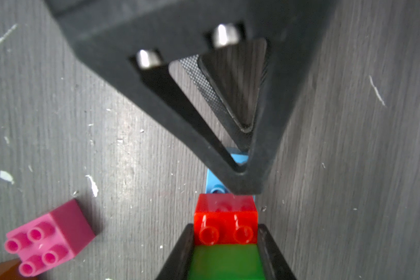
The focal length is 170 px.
Input: What planar nudge makes the fingers point straight at the pink brick at column 48, row 240? (Unit: centimetres)
Output: 11.6 centimeters left and 1.7 centimeters down in the tool frame.
Input: Please estimate how far the pink brick at column 48, row 240 lies ahead of the gripper tips along its pointing axis. (Unit: centimetres)
Output: 0.5 centimeters forward.
